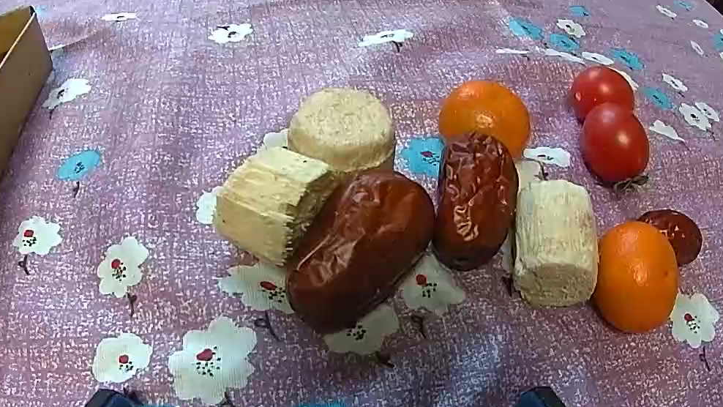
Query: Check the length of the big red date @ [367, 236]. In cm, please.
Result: Judging from the image, the big red date @ [367, 236] is about 4.6 centimetres long.
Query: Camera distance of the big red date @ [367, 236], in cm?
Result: Seen from the camera, the big red date @ [367, 236] lies at a depth of 11.2 centimetres.
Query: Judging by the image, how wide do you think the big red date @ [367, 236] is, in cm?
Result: Measured across, the big red date @ [367, 236] comes to 2.7 centimetres.
